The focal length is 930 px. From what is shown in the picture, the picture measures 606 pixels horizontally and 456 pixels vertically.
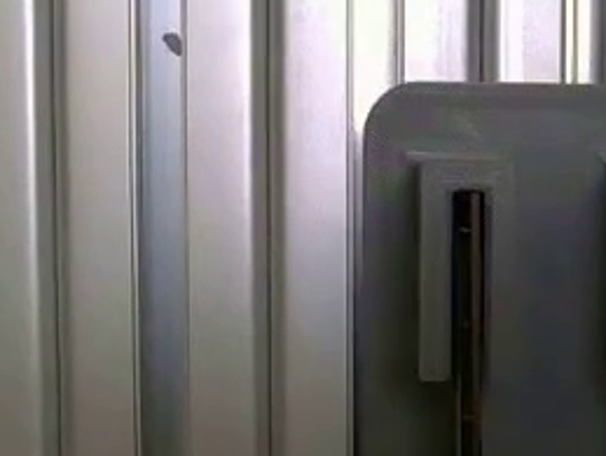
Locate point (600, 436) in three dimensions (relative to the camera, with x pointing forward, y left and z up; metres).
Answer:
(0.163, -0.054, -0.038)

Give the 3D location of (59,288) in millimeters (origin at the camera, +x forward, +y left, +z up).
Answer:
(178, 45, -11)

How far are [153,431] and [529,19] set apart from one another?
0.104m

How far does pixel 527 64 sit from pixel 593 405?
0.210ft

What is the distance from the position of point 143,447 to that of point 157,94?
2.60 inches

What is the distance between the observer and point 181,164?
176 mm

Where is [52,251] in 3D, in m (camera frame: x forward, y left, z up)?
(0.177, 0.046, -0.004)

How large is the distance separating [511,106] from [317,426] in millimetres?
69

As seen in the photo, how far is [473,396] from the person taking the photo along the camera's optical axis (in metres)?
0.160

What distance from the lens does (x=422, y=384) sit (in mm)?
164

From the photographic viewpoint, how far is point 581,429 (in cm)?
16.3

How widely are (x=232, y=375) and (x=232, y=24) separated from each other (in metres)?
0.065

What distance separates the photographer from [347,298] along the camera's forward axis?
0.566ft

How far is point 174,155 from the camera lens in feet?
0.577

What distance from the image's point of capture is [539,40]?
169 millimetres

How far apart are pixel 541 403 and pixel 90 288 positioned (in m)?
0.086

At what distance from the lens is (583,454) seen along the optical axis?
16.3 centimetres

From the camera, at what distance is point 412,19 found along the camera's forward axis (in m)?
0.171
